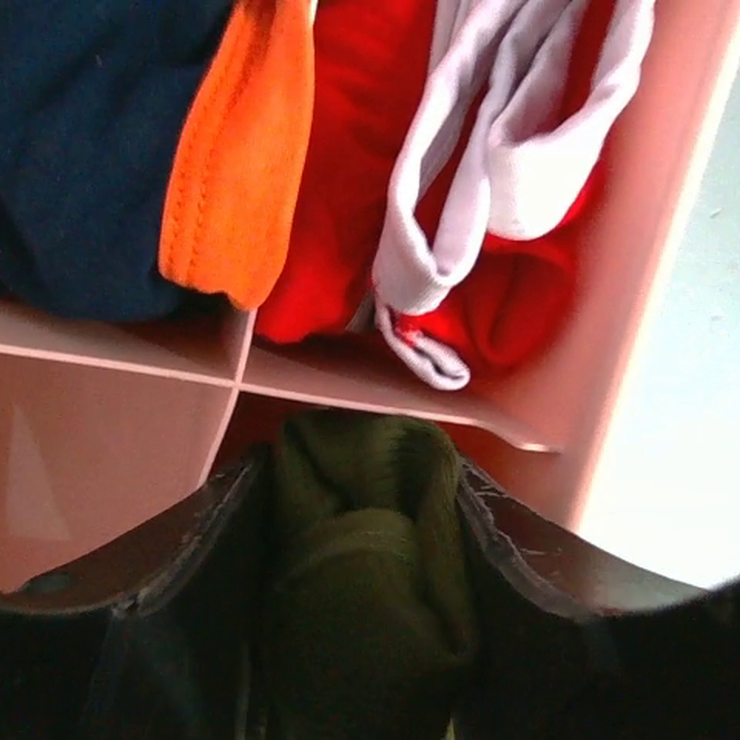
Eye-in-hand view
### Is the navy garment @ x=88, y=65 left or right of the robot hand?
left

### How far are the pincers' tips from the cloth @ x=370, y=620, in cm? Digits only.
5.7

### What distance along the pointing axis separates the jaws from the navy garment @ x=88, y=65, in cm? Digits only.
1.4

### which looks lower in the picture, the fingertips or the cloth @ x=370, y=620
the cloth @ x=370, y=620

